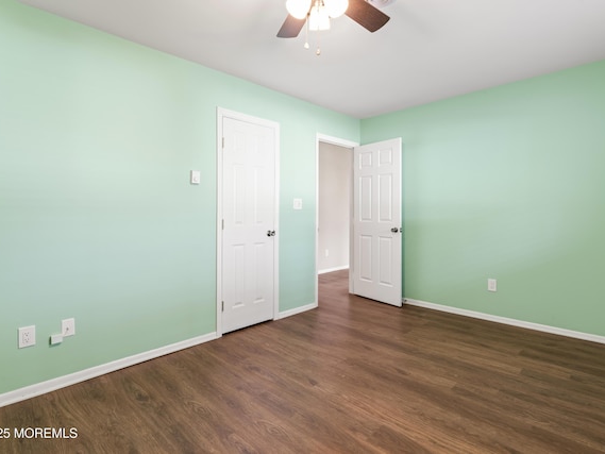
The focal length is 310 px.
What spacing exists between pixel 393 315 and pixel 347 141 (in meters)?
2.38

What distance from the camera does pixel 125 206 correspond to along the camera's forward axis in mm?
2424

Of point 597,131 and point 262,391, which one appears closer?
point 262,391

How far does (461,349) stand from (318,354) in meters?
1.26

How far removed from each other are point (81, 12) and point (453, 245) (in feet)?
13.0

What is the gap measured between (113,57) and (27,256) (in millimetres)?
1539

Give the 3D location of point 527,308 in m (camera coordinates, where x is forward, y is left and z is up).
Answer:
(3.08, -2.31, -0.84)

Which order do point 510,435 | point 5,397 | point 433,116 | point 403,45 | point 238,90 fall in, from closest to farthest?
point 510,435 → point 5,397 → point 403,45 → point 238,90 → point 433,116

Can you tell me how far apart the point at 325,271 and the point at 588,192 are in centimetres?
427

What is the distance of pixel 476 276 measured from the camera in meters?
3.43

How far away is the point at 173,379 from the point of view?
7.31 ft

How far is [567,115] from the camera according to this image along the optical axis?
284cm

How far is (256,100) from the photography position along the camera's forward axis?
3224 mm

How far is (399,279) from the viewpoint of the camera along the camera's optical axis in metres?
3.88

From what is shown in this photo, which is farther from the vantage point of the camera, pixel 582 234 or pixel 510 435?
pixel 582 234

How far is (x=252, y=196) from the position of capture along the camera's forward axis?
126 inches

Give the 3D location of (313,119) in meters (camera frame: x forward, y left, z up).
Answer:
(3.81, -0.14, 1.33)

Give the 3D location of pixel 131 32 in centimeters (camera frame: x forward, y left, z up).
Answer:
(232, 126, 144)

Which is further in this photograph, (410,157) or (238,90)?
(410,157)

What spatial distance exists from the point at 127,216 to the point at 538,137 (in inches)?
152

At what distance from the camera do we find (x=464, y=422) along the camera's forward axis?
1693mm

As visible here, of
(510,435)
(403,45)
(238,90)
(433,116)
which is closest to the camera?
(510,435)

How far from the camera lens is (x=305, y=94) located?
3464mm
